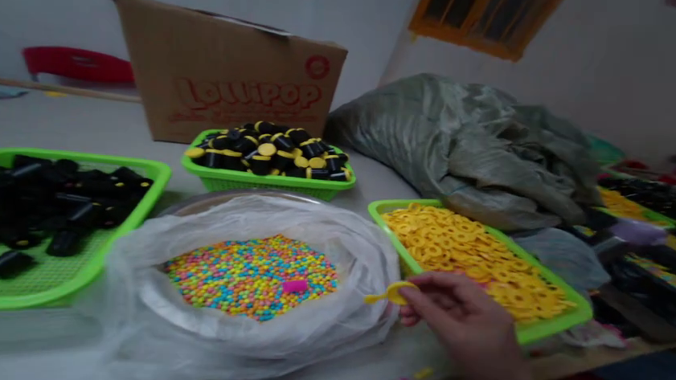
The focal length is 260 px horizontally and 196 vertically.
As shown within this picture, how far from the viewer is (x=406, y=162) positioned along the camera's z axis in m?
0.759

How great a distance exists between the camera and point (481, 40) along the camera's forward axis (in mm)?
1654

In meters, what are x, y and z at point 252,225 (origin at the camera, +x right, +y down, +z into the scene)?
(-0.114, 0.064, 0.333)

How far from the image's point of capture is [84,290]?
0.820 ft

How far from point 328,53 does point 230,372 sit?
800 millimetres

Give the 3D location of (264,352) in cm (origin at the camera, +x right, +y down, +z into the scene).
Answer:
(-7.2, 21.3, 22.8)

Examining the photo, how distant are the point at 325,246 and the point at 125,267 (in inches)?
9.52

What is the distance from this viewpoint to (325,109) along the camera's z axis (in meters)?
0.763

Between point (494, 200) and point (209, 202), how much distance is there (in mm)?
522

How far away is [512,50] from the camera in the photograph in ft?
5.736

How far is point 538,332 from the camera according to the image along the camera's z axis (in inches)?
14.07

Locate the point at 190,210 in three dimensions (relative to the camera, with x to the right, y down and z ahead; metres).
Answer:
(-0.219, 0.041, 0.370)

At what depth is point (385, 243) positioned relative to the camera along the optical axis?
0.354 meters

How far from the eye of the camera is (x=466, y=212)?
0.548m

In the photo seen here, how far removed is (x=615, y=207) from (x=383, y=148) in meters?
0.799

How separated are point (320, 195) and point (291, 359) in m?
0.399

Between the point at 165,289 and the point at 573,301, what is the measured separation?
0.580 metres

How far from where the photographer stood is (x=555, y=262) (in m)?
0.454
